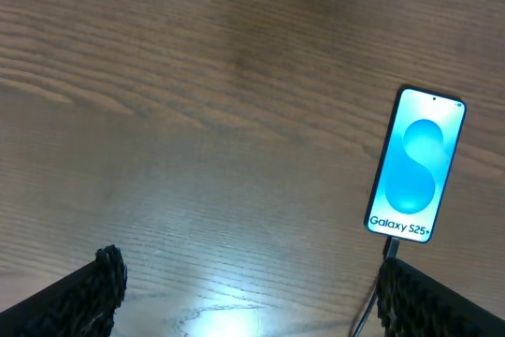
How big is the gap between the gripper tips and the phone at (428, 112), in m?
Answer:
It's 0.304 m.
